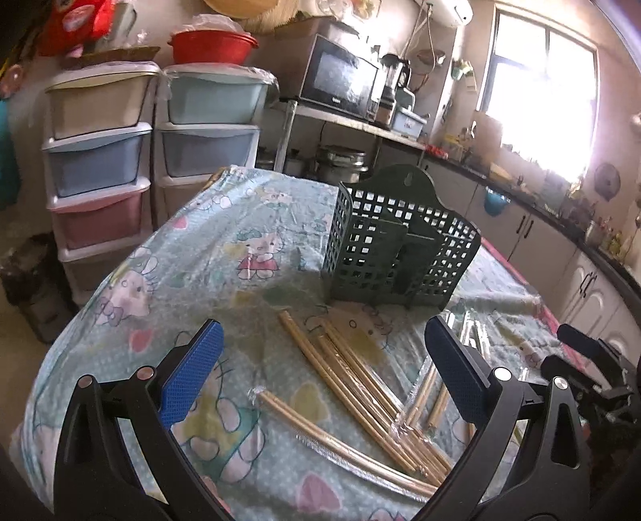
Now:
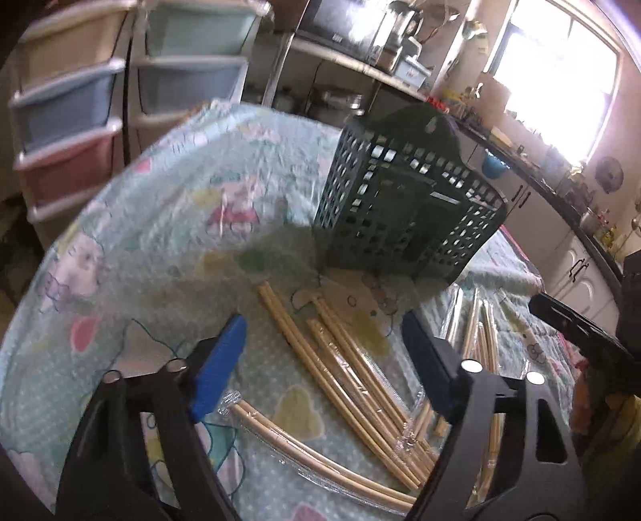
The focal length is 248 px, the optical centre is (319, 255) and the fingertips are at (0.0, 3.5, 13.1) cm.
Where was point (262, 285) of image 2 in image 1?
[282, 313]
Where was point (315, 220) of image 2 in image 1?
[323, 266]
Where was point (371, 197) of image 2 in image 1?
[361, 243]
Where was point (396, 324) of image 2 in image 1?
[390, 341]
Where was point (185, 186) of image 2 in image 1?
[217, 241]
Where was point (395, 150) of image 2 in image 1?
[381, 203]
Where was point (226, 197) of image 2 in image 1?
[251, 250]
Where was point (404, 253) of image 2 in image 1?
[394, 286]
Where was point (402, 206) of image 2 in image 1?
[387, 247]
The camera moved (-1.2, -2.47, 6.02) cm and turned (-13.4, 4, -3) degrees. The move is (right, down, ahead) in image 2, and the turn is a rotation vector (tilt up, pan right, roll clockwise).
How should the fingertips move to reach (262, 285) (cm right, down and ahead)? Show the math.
Match in image 1: (282, 313)
Lens distortion: small
With the camera's turn undone = (282, 313) rotated by (13.4, -4, 3) degrees = (264, 252)
Disparity in y = 252 - 285 = -33 px
Pixels from centre = 252 - 255 = -3 px
Depth = (focal length * move down - pixels from centre * move ahead) / disparity = (248 * (-2.47) - (-3) * 6.02) / (-33) = (-612.56 - (-18.06)) / (-33) = -594.5 / (-33) = 18.0 cm
Right of the camera ~ -4.3 cm
Down from the camera ~ 2.2 cm
From the fingertips = (right, down, depth) - fingertips = (-4.3, 2.2, 18.0) - (0.0, 3.5, 13.1) = (-4.3, -1.3, 4.9) cm
Between the fingers? no
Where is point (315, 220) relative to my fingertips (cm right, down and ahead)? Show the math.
Match in image 1: (323, 266)
Lens distortion: small
With the camera's turn undone = (323, 266) rotated by (13.4, -4, 3) degrees = (306, 207)
Disparity in y = 207 - 220 = -13 px
Pixels from centre = 207 - 255 = -48 px
Depth = (focal length * move down - pixels from centre * move ahead) / disparity = (248 * (-2.47) - (-48) * 6.02) / (-13) = (-612.56 - (-288.96)) / (-13) = -323.6 / (-13) = 24.9 cm
Right of the camera = (x - centre x) * depth / focal length = (315 - 319) * 24.9 / 248 = -0.4 cm
Down from the camera = (y - centre y) * depth / focal length = (220 - 255) * 24.9 / 248 = -3.5 cm
From the fingertips = (right, down, depth) - fingertips = (-0.4, -3.5, 24.9) - (0.0, 3.5, 13.1) = (-0.4, -7.0, 11.8) cm
Between the fingers? no
